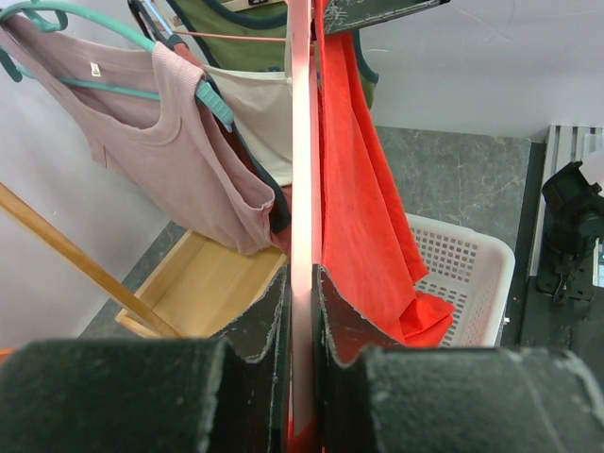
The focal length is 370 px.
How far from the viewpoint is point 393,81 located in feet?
2.74

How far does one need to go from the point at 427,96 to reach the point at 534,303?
0.50 metres

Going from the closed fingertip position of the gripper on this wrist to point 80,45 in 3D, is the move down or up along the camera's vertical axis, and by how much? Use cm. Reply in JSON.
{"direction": "up", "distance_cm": 20.6}

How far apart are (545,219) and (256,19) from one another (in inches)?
22.99

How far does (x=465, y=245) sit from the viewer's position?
1.772 feet

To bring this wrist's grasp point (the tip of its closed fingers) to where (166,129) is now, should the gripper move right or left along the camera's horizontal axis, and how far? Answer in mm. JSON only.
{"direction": "left", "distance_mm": 151}

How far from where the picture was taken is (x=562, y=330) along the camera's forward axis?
0.52 meters

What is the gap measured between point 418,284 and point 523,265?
0.570 feet

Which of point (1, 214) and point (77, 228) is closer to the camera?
point (1, 214)

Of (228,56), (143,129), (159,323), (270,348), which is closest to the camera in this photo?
(270,348)

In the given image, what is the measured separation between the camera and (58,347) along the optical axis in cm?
3.5

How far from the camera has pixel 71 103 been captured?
46.0 centimetres

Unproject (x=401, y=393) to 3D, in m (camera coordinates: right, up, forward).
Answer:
(0.008, -0.014, 0.032)

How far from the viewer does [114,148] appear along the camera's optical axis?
513mm

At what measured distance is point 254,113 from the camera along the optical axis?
0.64m

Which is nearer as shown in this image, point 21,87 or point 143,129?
point 143,129

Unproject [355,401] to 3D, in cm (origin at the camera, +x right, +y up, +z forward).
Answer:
(0.4, -1.5, 3.1)

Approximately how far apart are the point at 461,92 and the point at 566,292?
464mm

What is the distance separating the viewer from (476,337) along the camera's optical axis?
0.47 meters

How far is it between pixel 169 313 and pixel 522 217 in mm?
662

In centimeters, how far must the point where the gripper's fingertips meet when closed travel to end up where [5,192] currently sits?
35.0

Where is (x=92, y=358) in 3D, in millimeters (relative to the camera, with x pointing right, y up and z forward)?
(-20, -12, 34)

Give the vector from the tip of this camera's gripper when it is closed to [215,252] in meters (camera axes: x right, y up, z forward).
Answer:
(-0.184, -0.032, 0.601)

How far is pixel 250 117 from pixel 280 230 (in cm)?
22.5

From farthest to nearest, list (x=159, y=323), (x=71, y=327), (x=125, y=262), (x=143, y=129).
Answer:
(x=125, y=262) > (x=71, y=327) > (x=159, y=323) > (x=143, y=129)

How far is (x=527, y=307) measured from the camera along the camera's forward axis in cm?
55.1
